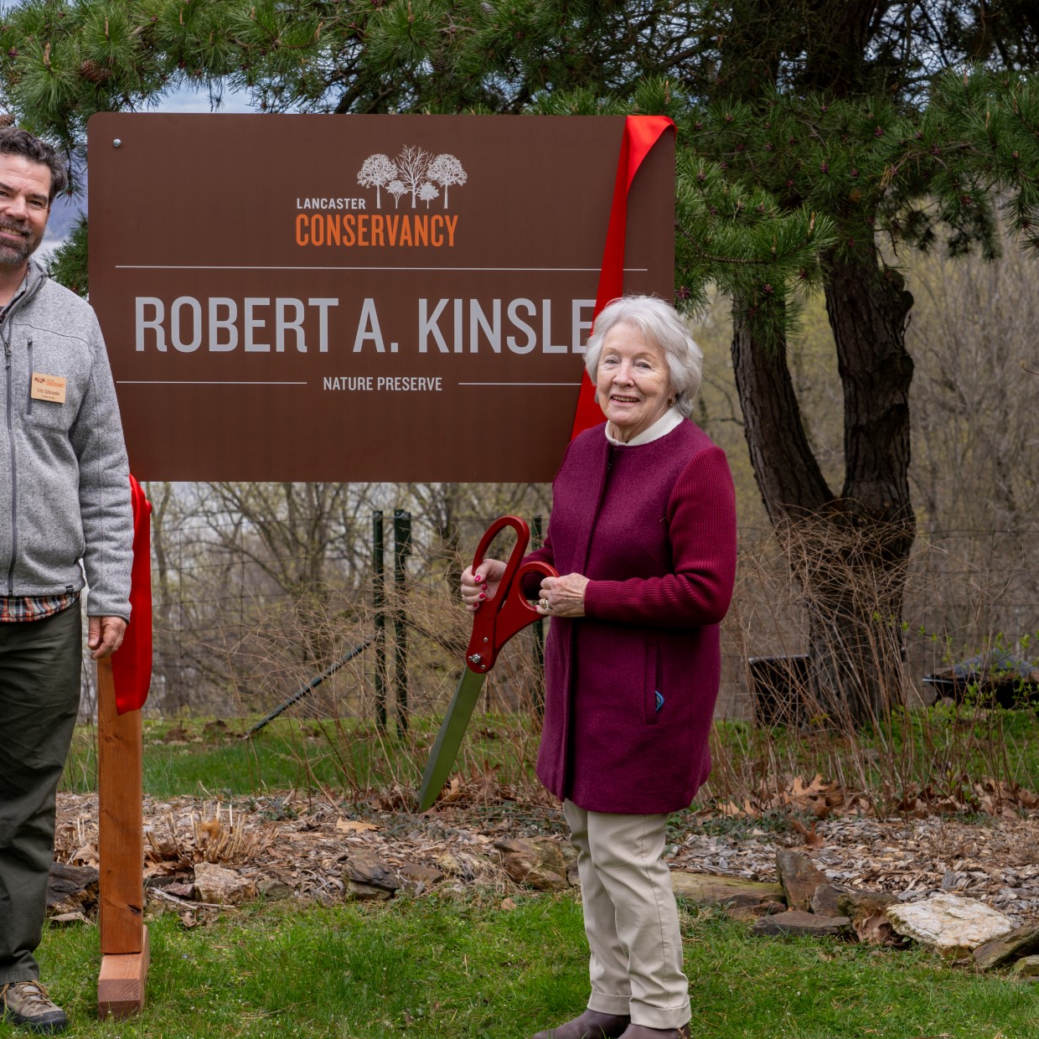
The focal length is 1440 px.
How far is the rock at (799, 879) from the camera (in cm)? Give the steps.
Edges: (800, 852), (800, 910)
Actual span: about 20.0 cm
Apparent span = 910 - 852 = 58 px
Depth = focal length * actual span / apparent span = 1440 * 20.0 / 58 = 496.6 cm
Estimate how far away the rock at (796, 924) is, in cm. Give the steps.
Edges: (754, 923), (852, 924)
Actual span: about 31.3 cm
Apparent span = sqrt((852 - 754)^2 + (924 - 923)^2) = 98 px
Depth = focal length * actual span / apparent span = 1440 * 31.3 / 98 = 459.9 cm
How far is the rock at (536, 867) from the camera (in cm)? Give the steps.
Edges: (501, 864), (567, 864)
Actual span: about 23.6 cm
Apparent span = 567 - 501 = 66 px
Depth = focal length * actual span / apparent span = 1440 * 23.6 / 66 = 514.9 cm
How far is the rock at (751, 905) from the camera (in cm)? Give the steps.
Edges: (722, 907), (787, 907)
Actual span: about 21.9 cm
Apparent span = 787 - 722 = 65 px
Depth = focal length * actual span / apparent span = 1440 * 21.9 / 65 = 485.2 cm
